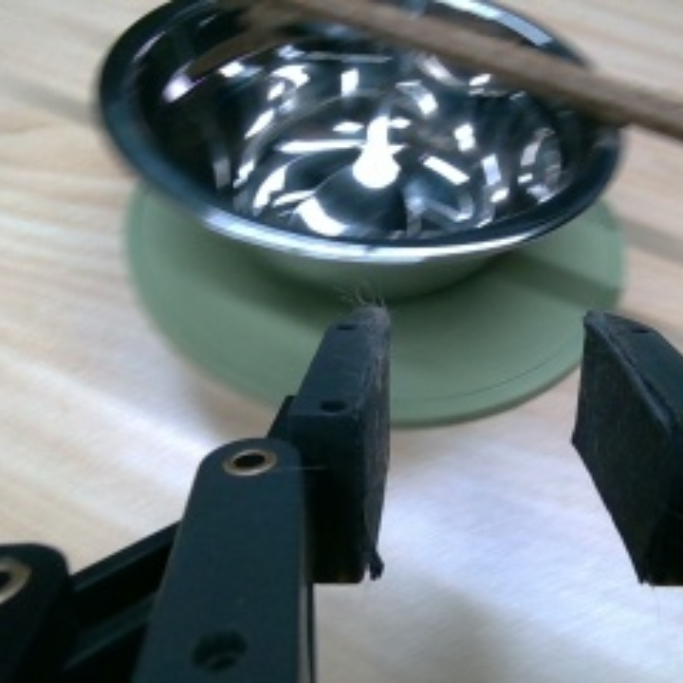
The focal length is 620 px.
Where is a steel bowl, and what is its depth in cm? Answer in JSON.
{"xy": [357, 157], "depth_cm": 19.8}
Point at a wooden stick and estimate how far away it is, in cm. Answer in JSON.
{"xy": [621, 103], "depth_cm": 15.8}
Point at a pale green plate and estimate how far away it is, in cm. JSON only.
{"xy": [488, 334], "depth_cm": 17.8}
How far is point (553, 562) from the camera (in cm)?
14.5
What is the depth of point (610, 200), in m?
0.232
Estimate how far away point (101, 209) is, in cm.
19.7
